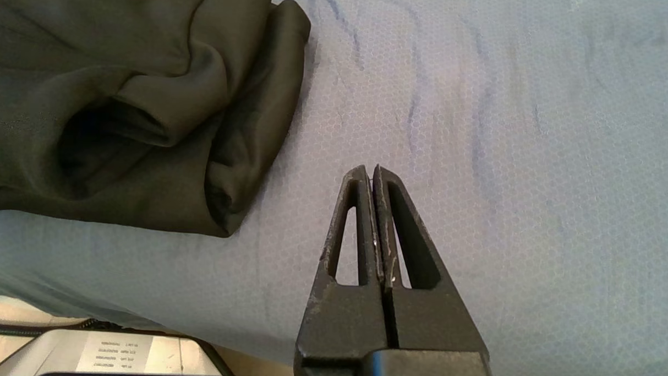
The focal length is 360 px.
Find the depth of the spot at pixel (558, 91).
A. 1316 millimeters
B. 355 millimeters
C. 184 millimeters
D. 684 millimeters
B.
Range to the spot at pixel (149, 170)?
A. 460 millimeters
B. 274 millimeters
B.
Find the distance between the spot at pixel (259, 279) and the camera.
A. 284 millimeters
B. 174 millimeters
A.
In this picture, how far from the camera is the spot at pixel (474, 63)?
A. 699 millimeters
B. 372 millimeters
B.
Can you tell how far the spot at pixel (235, 42) is from the camera?
A. 316 millimeters
B. 82 millimeters
C. 161 millimeters
A.
I'd like to know the distance between the spot at pixel (530, 330) and the spot at pixel (235, 42).
A. 347 millimeters
B. 681 millimeters
A.
I'd like the distance from the camera to the spot at pixel (530, 330).
A. 277 millimeters
B. 127 millimeters
A.
